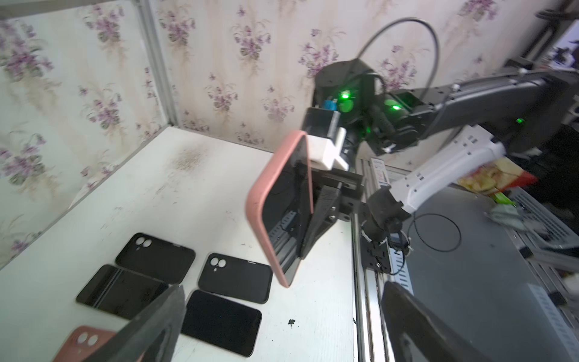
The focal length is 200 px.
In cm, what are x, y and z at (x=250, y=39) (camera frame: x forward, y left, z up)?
(61.7, 10.7, 39.4)

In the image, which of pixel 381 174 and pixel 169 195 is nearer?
pixel 169 195

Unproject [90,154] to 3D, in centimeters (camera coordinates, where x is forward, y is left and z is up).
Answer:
(56.1, 53.8, 6.1)

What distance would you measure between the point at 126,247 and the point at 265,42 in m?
0.624

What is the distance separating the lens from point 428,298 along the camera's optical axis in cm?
47.4

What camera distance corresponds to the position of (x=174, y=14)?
609 millimetres

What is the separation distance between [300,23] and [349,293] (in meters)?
0.666

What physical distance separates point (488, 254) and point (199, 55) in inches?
41.20

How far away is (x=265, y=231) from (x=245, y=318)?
0.352 metres

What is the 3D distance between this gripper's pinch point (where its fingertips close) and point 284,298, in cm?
38.8

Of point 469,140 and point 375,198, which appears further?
point 375,198

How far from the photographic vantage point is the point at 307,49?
1.990 ft

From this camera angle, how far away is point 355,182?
23.3cm

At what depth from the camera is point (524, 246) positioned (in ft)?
2.033

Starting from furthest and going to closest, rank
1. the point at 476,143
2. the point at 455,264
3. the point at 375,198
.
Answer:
1. the point at 455,264
2. the point at 375,198
3. the point at 476,143

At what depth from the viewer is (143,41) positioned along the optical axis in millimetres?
641

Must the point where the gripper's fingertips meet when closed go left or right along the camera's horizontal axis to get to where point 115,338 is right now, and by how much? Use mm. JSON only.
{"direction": "left", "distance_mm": 52}

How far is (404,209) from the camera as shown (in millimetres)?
442

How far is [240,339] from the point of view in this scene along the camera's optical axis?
1.216 feet

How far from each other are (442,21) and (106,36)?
34.24 inches

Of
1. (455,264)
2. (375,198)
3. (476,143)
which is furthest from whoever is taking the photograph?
(455,264)

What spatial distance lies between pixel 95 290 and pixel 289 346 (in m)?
0.382

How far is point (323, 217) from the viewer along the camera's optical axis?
0.234m

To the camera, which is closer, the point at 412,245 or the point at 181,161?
the point at 412,245

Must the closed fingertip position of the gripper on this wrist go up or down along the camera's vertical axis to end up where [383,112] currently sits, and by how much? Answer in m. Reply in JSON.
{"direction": "up", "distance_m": 0.137}

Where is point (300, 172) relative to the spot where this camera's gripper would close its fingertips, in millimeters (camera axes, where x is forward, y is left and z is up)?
(63, -12, 55)

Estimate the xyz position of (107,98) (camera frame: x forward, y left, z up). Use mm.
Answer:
(581, 509, 213)
